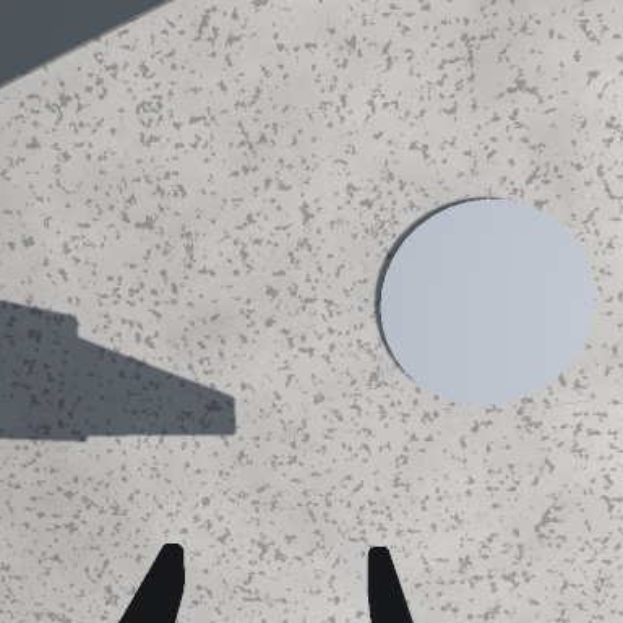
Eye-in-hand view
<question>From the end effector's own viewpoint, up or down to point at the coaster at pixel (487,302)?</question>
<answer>Up</answer>
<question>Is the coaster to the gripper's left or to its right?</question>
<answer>Right</answer>
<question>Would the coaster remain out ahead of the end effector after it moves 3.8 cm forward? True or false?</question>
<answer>True</answer>
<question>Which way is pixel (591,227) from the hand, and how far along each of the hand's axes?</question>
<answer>Right: 12.3 cm, up: 9.2 cm and forward: 9.2 cm</answer>
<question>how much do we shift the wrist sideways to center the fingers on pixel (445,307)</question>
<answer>Right: 6.5 cm</answer>
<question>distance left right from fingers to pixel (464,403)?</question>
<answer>Right: 7.5 cm</answer>
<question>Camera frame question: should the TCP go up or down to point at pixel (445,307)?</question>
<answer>Up</answer>
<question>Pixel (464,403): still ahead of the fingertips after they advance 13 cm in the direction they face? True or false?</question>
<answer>False</answer>
